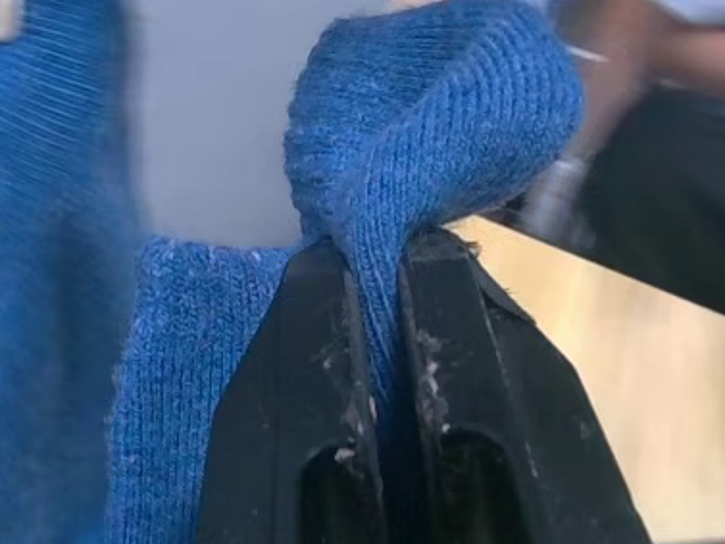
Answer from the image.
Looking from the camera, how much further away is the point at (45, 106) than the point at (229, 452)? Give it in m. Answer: Seen from the camera, the point at (45, 106) lies further off than the point at (229, 452) by about 0.048 m.
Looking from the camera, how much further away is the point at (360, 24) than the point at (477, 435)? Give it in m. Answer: Seen from the camera, the point at (360, 24) lies further off than the point at (477, 435) by about 0.056 m.
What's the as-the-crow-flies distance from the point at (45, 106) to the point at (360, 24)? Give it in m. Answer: Measured in 3D, the distance from the point at (45, 106) to the point at (360, 24) is 0.052 m.
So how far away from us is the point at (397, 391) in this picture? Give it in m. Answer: Along the camera's viewing axis, the point at (397, 391) is 0.078 m out.
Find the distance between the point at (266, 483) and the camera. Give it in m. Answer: From the viewpoint of this photo, the point at (266, 483) is 0.063 m away.
